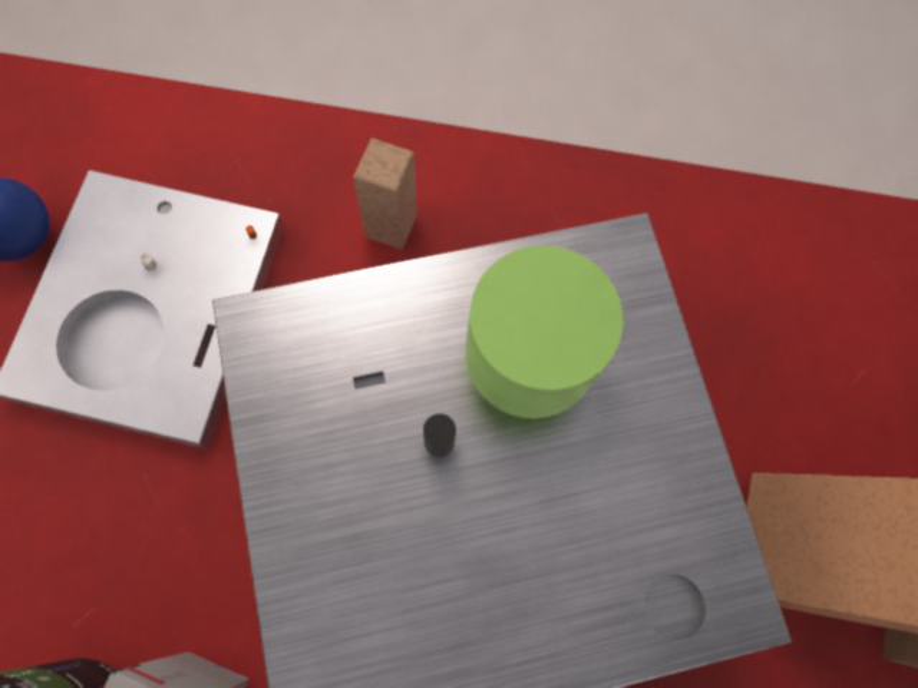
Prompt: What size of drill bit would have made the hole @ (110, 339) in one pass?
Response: 5cm

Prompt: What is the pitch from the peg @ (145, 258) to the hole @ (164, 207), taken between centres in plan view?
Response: 3cm

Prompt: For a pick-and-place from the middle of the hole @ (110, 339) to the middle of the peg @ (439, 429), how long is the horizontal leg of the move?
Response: 16cm

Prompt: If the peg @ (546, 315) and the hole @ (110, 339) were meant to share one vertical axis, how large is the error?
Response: 19cm

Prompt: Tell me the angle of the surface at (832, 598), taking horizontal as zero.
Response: 56 deg

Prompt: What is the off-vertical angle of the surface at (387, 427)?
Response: 90 deg

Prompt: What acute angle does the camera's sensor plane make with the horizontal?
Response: 18 deg

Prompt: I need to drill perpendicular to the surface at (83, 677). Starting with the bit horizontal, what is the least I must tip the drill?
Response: 0 deg

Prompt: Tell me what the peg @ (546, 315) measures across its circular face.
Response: 5cm

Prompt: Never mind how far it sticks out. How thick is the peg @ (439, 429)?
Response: 1cm

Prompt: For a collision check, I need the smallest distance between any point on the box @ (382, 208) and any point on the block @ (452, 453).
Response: 4cm

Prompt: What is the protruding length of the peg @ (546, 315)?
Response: 4cm

